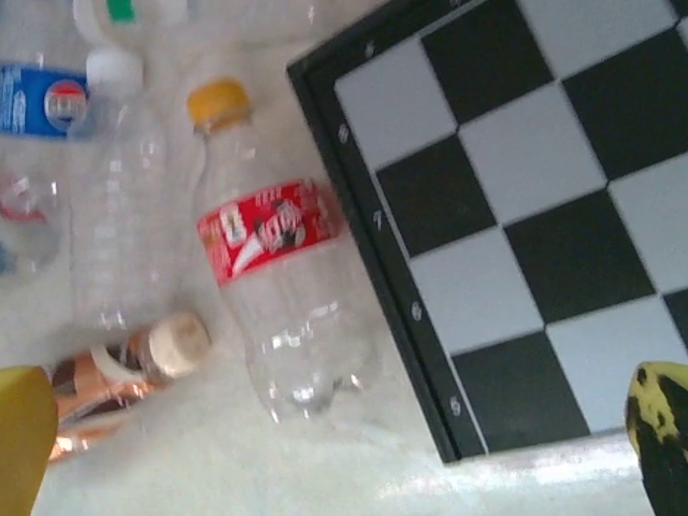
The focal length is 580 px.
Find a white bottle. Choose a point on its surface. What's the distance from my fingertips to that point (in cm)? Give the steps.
Where the fingertips would meet: at (339, 394), depth ≈ 9.3 cm
White bottle: at (119, 175), depth ≈ 34.6 cm
Ahead = object depth − fingertip depth = 34.6 − 9.3 = 25.3 cm
Right of the fingertips ≈ -12.7 cm
Down from the fingertips ≈ -3.6 cm
Distance = √(ahead² + right² + down²) = √(25.3² + (-12.7)² + (-3.6)²) = 28.5 cm
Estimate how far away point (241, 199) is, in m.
0.252
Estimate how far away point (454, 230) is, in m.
0.222
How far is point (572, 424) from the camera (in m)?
0.206
